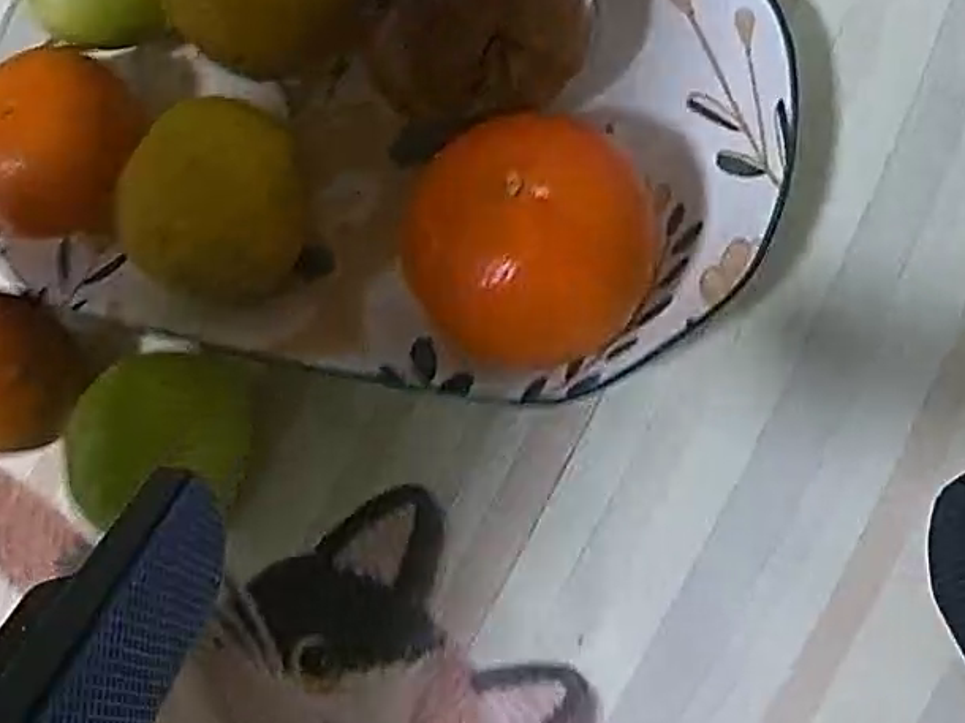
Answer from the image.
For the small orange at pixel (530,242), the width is 6.2cm.
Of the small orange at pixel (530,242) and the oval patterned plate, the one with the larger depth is the oval patterned plate.
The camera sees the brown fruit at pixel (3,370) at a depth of 26.1cm.
